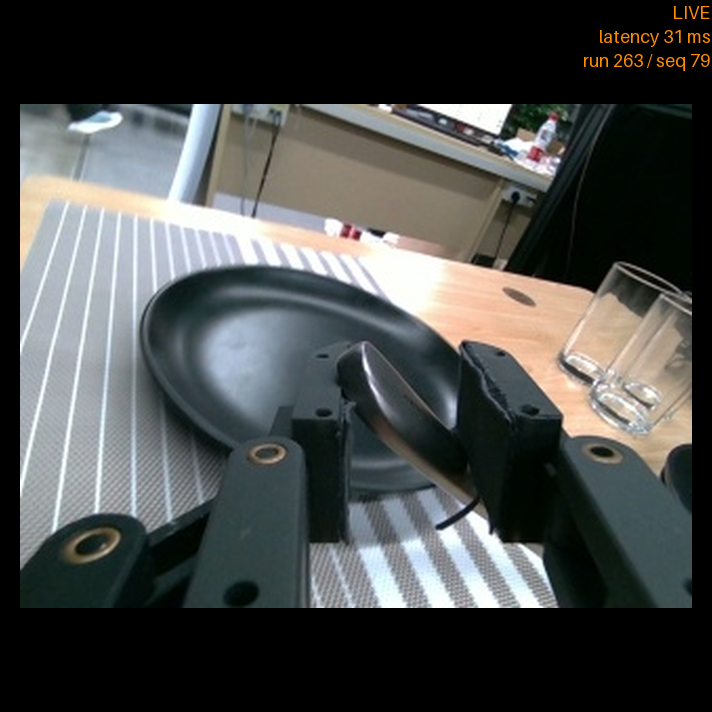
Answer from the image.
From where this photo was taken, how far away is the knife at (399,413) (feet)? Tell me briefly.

0.3 ft or so.

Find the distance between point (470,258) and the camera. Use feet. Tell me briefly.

Close to 7.0 ft.

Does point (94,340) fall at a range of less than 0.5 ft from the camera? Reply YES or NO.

NO

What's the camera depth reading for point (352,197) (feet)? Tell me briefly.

Maybe 5.8 ft.

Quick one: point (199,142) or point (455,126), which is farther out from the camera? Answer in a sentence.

The farther one is point (455,126).

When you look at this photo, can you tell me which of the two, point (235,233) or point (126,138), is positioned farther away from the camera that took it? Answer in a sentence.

Point (126,138) lies farther out.

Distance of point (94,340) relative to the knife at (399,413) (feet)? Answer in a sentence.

They're about 0.7 ft apart.

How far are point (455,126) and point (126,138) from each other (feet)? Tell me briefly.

6.8 ft or so.

